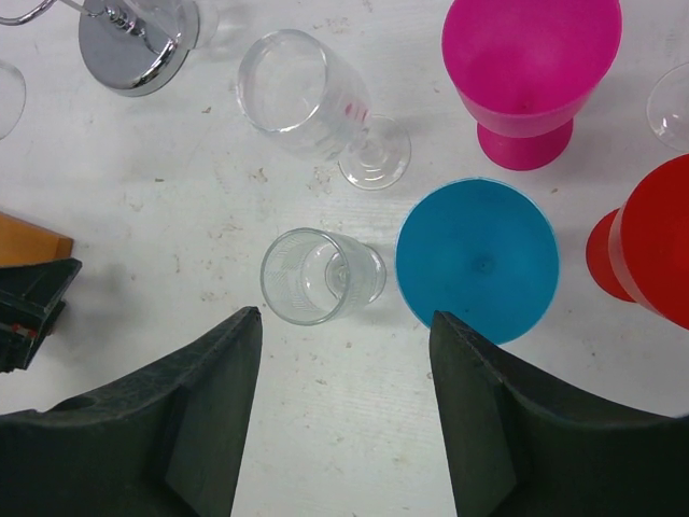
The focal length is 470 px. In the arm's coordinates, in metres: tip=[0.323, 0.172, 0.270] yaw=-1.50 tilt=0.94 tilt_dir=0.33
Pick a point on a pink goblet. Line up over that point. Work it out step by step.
Pink goblet: pixel (529, 49)
Spot straight below the gripper: (411, 296)
Error right in the picture ≈ 0.059 m
Error up in the picture ≈ 0.129 m
Picture right, in the arm's axes = (cos(yaw), sin(yaw)) = (cos(-1.50), sin(-1.50)) = (0.071, -0.997)
Picture up, in the arm's axes = (-sin(yaw), cos(yaw)) = (0.997, 0.071)
Move = error right · picture right + error up · picture up = 0.059 · (0.071, -0.997) + 0.129 · (0.997, 0.071) = (0.133, -0.050) m
Goal = tip + move = (0.323, 0.172) + (0.133, -0.050) = (0.456, 0.122) m
Distance to move = √(0.133² + (-0.050)²) = 0.142 m
Lined up already (within 0.02 m)? 0.142 ≥ 0.02, so no
